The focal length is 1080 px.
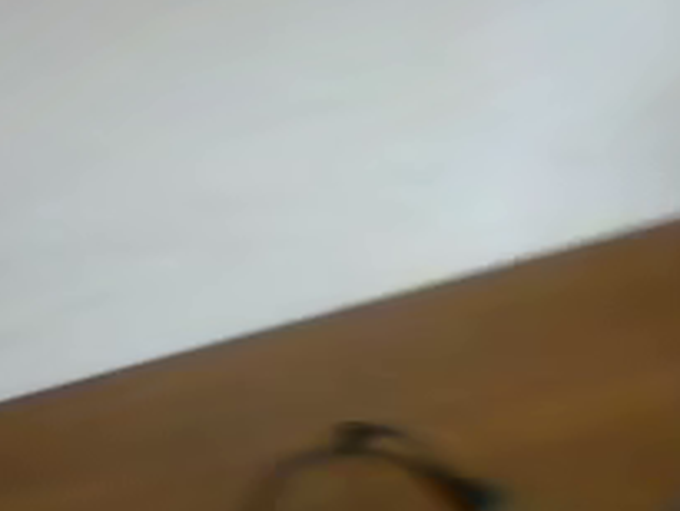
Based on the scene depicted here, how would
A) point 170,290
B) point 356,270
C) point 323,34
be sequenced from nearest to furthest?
point 323,34
point 170,290
point 356,270

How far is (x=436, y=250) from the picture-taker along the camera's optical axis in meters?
0.80

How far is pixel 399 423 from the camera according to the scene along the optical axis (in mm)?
745

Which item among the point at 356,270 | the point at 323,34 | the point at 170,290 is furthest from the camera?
the point at 356,270

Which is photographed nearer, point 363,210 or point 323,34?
point 323,34

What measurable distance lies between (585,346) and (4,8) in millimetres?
463

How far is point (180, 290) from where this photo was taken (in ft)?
2.41

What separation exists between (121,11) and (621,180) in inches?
16.03

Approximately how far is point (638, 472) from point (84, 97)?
421 millimetres

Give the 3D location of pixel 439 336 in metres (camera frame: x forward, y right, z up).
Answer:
(0.796, 0.069, -0.060)

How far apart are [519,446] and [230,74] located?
0.31 metres

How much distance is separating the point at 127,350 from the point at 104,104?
22.2cm

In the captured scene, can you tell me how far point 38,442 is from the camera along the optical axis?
733mm

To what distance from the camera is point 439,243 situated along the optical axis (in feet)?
2.61

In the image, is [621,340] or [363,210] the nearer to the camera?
[363,210]

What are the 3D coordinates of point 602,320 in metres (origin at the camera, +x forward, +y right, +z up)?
(0.805, 0.183, -0.048)

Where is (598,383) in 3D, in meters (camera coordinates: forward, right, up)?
(0.768, 0.173, -0.089)

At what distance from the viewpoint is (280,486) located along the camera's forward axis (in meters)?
0.71

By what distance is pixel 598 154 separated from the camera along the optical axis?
78.5 centimetres

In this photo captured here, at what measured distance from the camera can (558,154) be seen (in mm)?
771

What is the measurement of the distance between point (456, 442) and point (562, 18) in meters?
0.28

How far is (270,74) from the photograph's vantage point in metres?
0.63
